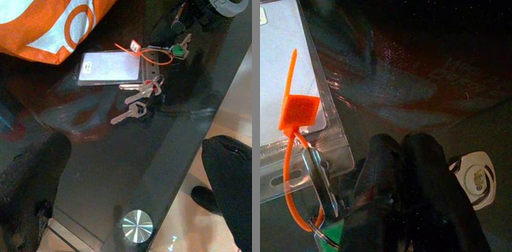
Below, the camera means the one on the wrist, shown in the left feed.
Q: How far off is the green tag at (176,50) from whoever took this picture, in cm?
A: 28.3 cm.
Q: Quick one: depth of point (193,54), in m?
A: 0.291 m.
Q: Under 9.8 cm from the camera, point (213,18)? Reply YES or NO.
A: NO.
